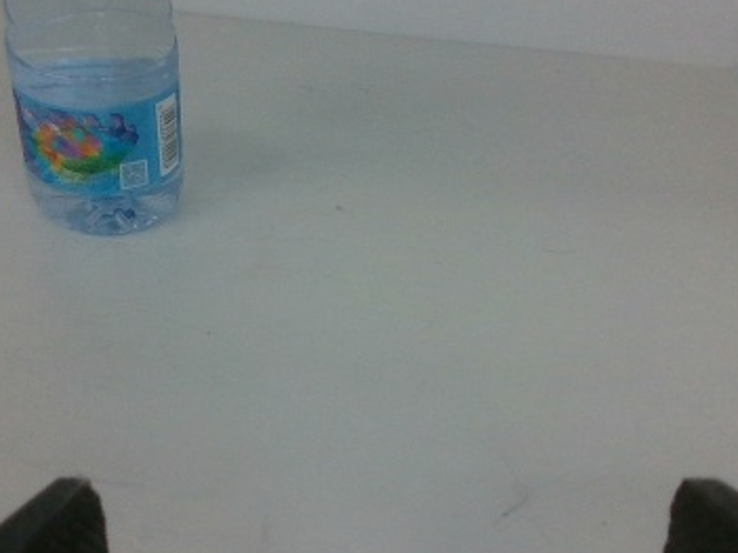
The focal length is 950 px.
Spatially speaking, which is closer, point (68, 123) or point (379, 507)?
point (379, 507)

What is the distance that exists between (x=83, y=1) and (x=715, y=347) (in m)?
0.28

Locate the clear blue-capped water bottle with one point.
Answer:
(95, 80)

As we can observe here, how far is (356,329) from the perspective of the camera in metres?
0.37

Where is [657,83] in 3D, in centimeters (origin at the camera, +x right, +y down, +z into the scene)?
(17.3, -11.7, 58.2)

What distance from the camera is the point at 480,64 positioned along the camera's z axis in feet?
1.91

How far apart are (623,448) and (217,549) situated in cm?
14.3

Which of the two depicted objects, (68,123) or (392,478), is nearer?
(392,478)

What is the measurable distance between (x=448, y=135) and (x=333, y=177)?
0.08 m

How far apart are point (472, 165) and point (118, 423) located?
238mm

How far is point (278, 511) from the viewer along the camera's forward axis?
292mm

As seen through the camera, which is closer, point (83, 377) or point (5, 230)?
point (83, 377)

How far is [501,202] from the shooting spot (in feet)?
1.49

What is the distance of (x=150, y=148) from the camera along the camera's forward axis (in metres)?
0.38

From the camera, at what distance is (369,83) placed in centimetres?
54.5

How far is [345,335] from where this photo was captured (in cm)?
36.4

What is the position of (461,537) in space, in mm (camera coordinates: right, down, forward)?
(28, 80, 292)

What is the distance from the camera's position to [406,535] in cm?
29.1
